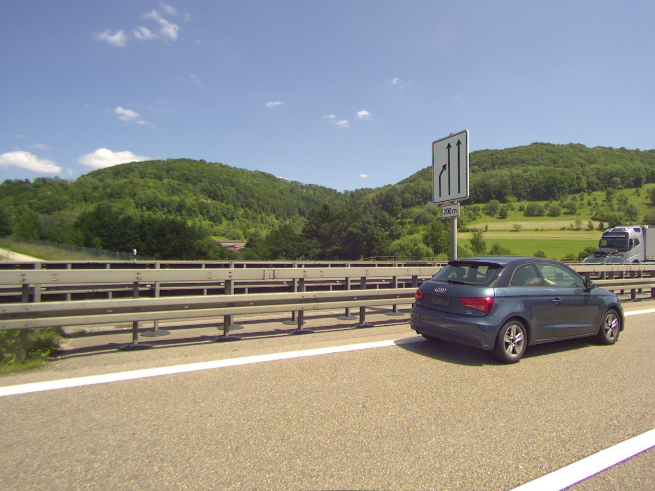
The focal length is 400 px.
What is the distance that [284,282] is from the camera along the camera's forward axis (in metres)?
8.60

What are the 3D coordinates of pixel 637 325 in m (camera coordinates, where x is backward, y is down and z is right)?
(-7.60, 1.52, 6.13)

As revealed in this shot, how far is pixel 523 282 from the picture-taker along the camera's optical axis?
5614mm

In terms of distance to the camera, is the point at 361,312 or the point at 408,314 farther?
the point at 361,312

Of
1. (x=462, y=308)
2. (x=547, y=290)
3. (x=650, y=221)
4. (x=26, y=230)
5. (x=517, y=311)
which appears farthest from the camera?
(x=26, y=230)

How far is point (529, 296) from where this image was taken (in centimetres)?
555

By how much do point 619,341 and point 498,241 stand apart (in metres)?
72.7

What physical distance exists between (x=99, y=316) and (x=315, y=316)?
14.1ft

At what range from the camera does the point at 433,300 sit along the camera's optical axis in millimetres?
5222

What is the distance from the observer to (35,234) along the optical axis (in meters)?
68.9

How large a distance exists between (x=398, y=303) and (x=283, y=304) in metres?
2.17

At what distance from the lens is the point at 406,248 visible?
7572 cm

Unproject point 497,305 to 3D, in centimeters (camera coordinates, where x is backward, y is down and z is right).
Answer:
(-516, 76, 224)

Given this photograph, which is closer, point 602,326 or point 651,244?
point 602,326

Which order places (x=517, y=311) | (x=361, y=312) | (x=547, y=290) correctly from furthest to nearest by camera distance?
(x=361, y=312)
(x=547, y=290)
(x=517, y=311)

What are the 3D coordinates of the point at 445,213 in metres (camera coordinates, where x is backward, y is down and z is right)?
(-10.00, -0.77, 2.97)

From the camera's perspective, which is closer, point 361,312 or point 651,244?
point 361,312

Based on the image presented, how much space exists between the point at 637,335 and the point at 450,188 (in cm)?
484

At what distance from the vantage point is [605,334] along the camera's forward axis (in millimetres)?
6847

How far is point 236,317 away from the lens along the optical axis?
8.71m

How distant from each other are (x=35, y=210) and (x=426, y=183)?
77.7 metres

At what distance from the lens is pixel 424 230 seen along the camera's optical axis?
77.4 metres

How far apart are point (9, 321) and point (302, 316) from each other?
196 inches
